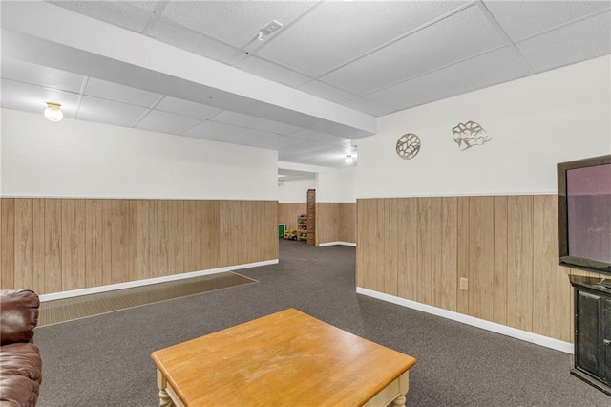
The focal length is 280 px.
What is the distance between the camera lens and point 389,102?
3420mm

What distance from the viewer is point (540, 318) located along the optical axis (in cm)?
261

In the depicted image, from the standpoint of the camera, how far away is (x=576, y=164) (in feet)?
7.39

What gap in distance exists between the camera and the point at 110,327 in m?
2.98

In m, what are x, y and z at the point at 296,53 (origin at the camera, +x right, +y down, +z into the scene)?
(-0.08, -1.24, 2.35)

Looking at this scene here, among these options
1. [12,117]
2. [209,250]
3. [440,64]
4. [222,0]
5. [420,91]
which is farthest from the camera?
[209,250]

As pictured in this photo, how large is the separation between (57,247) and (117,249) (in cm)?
70

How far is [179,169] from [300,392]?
4.58m

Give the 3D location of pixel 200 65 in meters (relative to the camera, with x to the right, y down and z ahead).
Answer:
(-0.90, -1.18, 2.43)

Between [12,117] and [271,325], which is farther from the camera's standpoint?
[12,117]

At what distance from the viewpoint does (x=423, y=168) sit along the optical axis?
3514 mm

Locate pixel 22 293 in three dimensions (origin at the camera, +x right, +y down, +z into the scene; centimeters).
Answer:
(-180, 57, 180)

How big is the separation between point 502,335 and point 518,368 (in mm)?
631

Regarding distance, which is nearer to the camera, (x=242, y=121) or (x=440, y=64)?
(x=440, y=64)

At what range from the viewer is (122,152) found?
14.7 ft

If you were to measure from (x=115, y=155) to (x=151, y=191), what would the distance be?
739 mm

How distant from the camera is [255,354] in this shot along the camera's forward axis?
61.1 inches

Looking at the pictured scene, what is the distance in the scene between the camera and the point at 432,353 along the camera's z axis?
2426 mm

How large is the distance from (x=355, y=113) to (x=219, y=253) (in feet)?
11.7

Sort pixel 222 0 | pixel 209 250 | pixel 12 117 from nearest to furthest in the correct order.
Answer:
pixel 222 0
pixel 12 117
pixel 209 250

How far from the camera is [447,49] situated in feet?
7.44

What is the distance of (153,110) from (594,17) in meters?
4.30

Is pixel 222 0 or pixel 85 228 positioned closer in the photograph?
pixel 222 0
